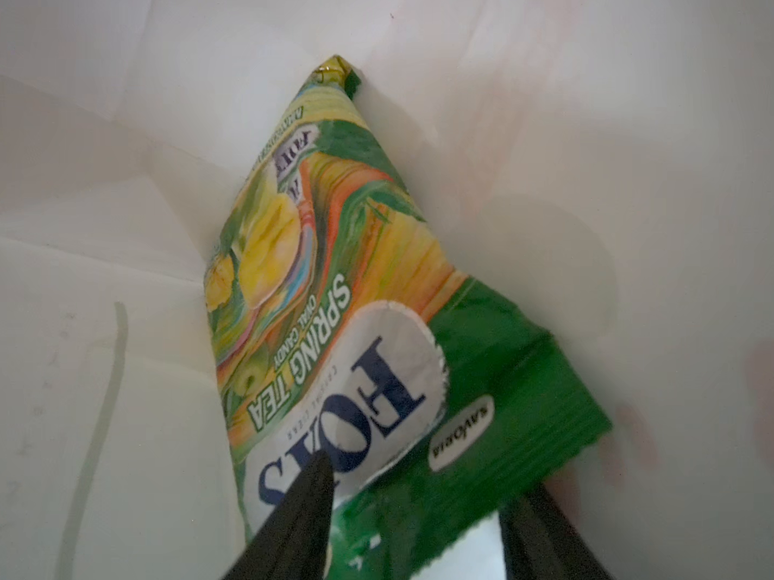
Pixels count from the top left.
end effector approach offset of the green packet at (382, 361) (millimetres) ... 12
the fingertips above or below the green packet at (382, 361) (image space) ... below
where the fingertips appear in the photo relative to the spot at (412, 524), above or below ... above
